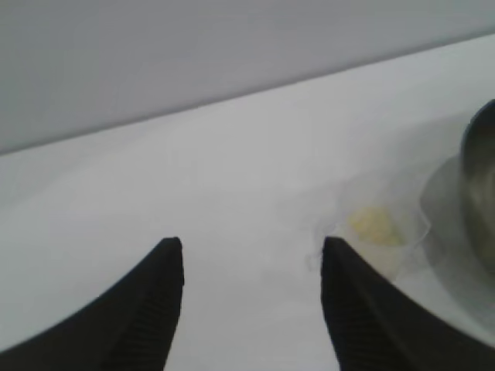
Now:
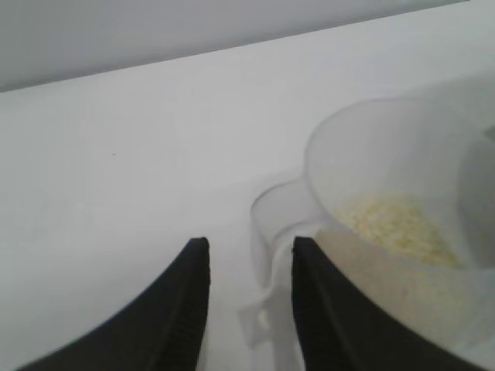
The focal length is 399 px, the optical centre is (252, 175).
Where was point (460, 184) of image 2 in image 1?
[422, 199]
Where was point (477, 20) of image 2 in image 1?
[467, 64]
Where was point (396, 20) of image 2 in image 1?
[408, 63]
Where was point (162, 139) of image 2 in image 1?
[254, 164]
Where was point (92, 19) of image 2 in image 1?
[205, 81]
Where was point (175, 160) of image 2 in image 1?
[263, 179]
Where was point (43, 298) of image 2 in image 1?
[212, 253]
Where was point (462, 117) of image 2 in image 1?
[434, 153]
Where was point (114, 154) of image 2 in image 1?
[228, 174]
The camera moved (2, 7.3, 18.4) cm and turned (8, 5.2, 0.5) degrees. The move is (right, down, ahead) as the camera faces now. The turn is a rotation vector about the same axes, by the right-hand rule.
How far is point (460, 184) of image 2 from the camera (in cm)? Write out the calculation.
In image 1: (422, 199)
Lens distortion: small
Corrected for the turn = (422, 199) rotated by (-8, -5.2, -0.5) degrees = (384, 253)
Parallax in x = 384 − 460 = -76 px
Pixels from centre = 384 − 252 = 132 px
Depth = (focal length × move right − pixels from centre × move ahead) / parallax = (399 × 2 − 132 × 18.4) / (-76) = (798 − 2428.8) / (-76) = -1630.8 / (-76) = 21.5 cm
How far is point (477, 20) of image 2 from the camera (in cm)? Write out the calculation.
In image 1: (467, 64)
Lens distortion: small
Corrected for the turn = (467, 64) rotated by (-8, -5.2, -0.5) degrees = (417, 124)
Parallax in y = 124 − 20 = 104 px
Pixels from centre = 124 − 175 = -51 px
Depth = (focal length × move down − pixels from centre × move ahead) / parallax = (399 × 7.3 − (-51) × 18.4) / 104 = (2912.7 − (-938.4)) / 104 = 3851.1 / 104 = 37.0 cm
